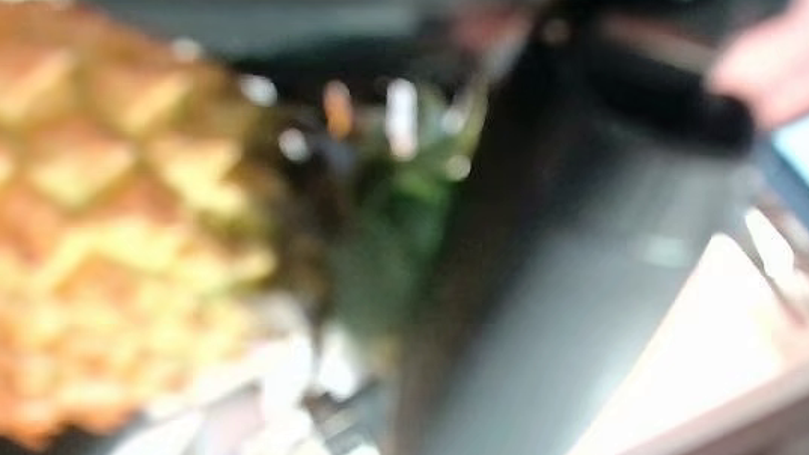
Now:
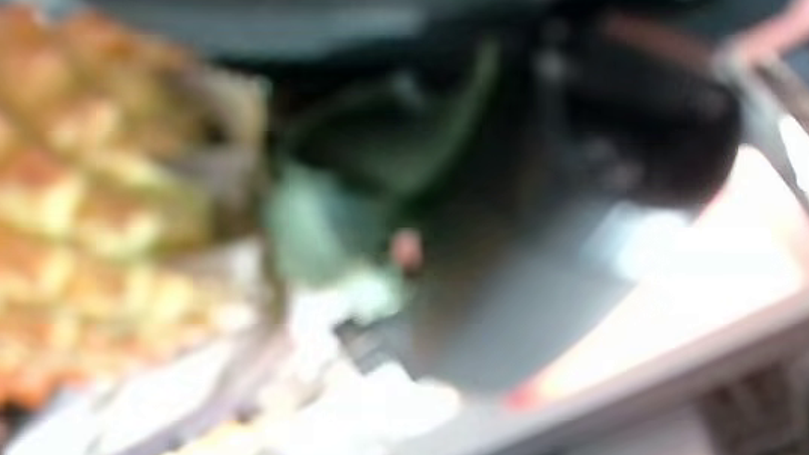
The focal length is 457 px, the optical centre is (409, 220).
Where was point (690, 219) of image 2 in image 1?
on the gripper
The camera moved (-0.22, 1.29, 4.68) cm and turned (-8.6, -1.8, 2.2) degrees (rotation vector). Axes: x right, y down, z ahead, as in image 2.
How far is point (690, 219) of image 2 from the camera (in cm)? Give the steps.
In image 1: it moves with the camera, so can't triangulate
Depth ~ 4.5 cm
